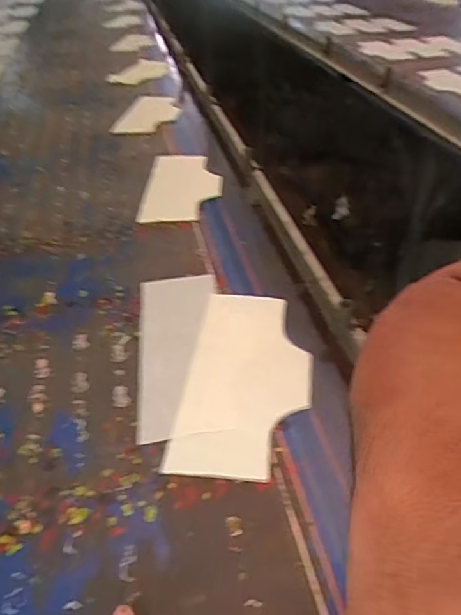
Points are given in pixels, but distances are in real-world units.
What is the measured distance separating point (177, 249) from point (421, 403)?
667mm

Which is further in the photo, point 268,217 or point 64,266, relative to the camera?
point 268,217

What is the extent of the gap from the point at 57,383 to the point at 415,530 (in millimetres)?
558

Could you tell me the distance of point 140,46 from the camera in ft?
6.972

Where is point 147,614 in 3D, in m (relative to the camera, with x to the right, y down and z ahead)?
(-0.070, 0.262, 0.422)

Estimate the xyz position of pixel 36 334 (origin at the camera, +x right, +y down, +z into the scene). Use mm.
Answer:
(-277, 38, 701)

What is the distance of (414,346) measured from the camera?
0.275 meters

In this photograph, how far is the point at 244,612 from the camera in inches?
16.57

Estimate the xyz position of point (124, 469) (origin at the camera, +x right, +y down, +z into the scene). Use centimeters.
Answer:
(-11.5, 17.5, 53.2)

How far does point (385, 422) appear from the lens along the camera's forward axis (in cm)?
22.0

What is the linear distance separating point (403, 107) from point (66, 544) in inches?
61.99

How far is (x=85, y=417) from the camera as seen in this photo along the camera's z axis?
58.6 centimetres

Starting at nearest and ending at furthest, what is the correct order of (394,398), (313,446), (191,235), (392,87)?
(394,398) < (313,446) < (191,235) < (392,87)

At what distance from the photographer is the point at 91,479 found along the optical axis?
1.724ft

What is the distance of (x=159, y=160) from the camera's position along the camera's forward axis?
1.062m

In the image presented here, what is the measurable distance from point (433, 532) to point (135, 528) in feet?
1.295

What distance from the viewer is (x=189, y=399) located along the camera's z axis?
0.593 meters

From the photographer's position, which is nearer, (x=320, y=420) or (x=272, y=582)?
(x=272, y=582)

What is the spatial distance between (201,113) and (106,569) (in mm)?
1298

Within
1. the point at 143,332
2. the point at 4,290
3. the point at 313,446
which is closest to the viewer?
the point at 313,446

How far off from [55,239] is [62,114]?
70.6cm

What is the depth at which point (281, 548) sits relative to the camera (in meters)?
0.459
